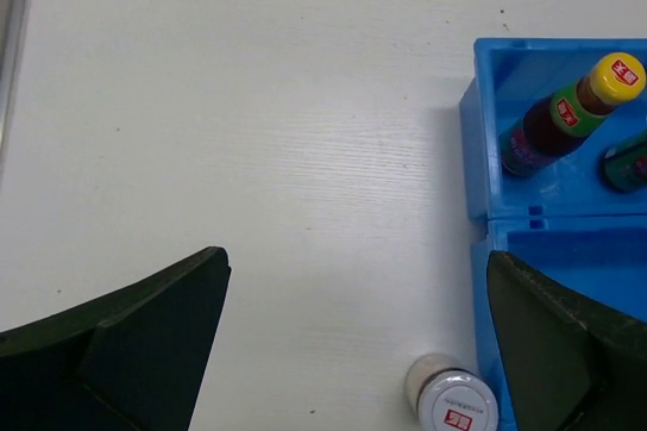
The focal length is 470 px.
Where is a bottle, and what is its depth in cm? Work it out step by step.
Pixel: (559, 123)
Edges: (556, 92), (586, 137)
Size in the image = sqrt((586 - 556)**2 + (137 - 92)**2) = 54 px
Real size ~ 4.2 cm
Depth = focal length * real size / size in the image = 470 * 4.2 / 54 = 36.6 cm
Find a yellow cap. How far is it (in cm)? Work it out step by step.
Pixel: (616, 77)
Edges: (599, 97), (637, 59)
Size in the image = sqrt((637 - 599)**2 + (97 - 59)**2) = 54 px
Real size ~ 3.4 cm
Depth = focal length * real size / size in the image = 470 * 3.4 / 54 = 29.6 cm
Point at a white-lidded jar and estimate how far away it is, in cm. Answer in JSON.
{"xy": [453, 403], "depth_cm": 35.9}
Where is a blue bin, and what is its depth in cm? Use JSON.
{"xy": [640, 251], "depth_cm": 48.0}
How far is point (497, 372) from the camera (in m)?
0.372
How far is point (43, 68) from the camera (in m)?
0.476
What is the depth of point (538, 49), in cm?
38.9
